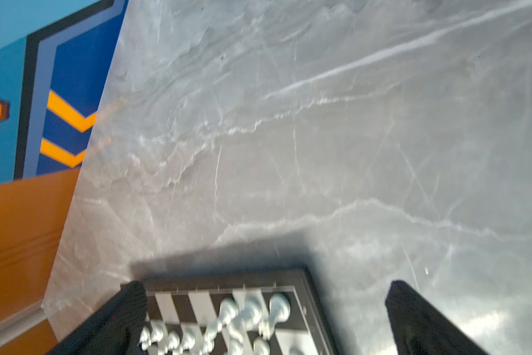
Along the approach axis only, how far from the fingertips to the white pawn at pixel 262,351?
6.0 centimeters or so.
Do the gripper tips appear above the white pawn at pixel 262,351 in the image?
Yes.
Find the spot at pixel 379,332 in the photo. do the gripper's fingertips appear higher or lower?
In the photo, the gripper's fingertips appear higher than the spot at pixel 379,332.
